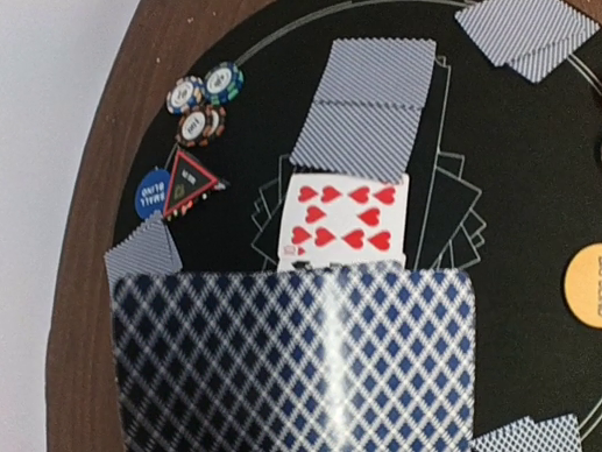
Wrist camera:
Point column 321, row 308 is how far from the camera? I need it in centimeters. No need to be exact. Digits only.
6
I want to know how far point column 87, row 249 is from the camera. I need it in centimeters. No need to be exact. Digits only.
37
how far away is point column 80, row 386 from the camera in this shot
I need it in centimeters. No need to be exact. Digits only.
34
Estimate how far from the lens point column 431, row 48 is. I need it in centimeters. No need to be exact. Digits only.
26
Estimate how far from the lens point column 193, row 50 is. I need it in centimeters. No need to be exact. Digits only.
38
